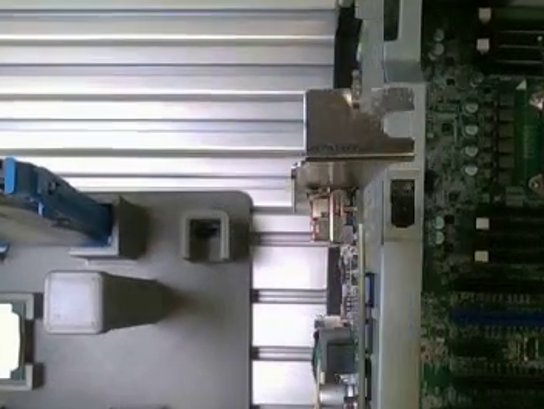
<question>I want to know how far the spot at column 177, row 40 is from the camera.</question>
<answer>It's 45.0 cm away.</answer>
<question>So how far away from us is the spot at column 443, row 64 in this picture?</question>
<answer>Close to 41.2 cm.</answer>
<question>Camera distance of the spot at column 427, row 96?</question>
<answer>It's roughly 41.0 cm from the lens.</answer>
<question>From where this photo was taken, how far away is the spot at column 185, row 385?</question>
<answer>40.4 cm from the camera.</answer>
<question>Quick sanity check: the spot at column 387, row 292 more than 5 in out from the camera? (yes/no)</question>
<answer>Yes</answer>
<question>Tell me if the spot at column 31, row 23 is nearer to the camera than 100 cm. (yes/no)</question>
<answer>Yes</answer>
